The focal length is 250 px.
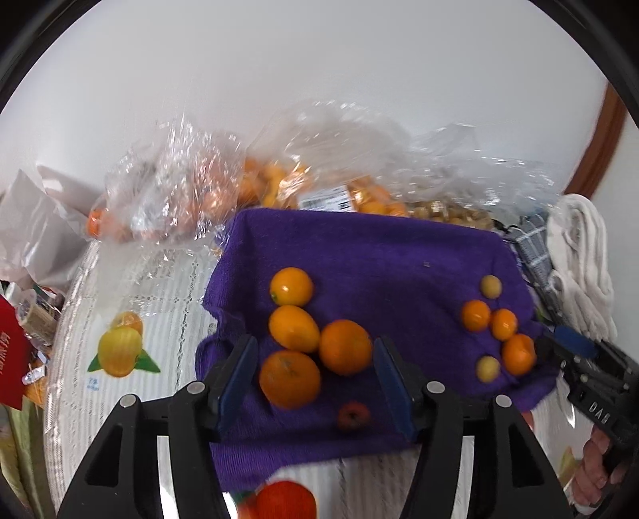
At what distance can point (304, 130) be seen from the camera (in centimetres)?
23.5

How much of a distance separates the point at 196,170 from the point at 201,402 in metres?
0.230

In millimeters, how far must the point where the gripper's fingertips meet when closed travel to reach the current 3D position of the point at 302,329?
39

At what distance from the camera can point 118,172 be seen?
185 mm

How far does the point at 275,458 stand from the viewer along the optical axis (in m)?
0.111

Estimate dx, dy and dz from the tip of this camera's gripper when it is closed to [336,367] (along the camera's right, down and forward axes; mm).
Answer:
(14, 28, 32)

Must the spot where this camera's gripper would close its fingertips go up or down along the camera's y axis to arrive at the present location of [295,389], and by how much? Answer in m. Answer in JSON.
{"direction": "down", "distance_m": 0.036}

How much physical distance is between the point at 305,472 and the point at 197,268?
203mm

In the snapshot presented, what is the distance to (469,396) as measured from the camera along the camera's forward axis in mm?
172

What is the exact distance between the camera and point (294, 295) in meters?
0.186

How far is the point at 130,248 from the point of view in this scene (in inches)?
8.78

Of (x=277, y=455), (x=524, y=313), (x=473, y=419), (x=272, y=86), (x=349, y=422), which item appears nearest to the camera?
(x=473, y=419)

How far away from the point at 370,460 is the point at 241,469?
0.313ft

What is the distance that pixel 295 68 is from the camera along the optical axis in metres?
0.214

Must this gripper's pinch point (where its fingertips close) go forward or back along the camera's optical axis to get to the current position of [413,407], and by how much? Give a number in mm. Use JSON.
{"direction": "back", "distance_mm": 63}

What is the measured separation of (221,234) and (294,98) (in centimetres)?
19.3

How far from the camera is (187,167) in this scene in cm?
21.0

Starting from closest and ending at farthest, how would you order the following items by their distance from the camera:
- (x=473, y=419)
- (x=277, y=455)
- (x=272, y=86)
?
1. (x=473, y=419)
2. (x=277, y=455)
3. (x=272, y=86)

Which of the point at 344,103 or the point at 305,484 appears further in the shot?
the point at 344,103

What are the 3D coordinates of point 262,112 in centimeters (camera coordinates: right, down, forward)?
(-6.8, -21.0, 25.7)

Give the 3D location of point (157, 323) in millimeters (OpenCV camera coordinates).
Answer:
(-141, 41, 184)

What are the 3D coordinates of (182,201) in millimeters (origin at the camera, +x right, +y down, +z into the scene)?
(-136, -77, 214)

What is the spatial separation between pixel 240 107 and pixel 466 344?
375 millimetres

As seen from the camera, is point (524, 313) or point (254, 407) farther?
point (524, 313)

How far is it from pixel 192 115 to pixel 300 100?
0.144m

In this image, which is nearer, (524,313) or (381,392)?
(381,392)

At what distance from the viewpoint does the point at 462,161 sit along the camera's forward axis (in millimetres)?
253
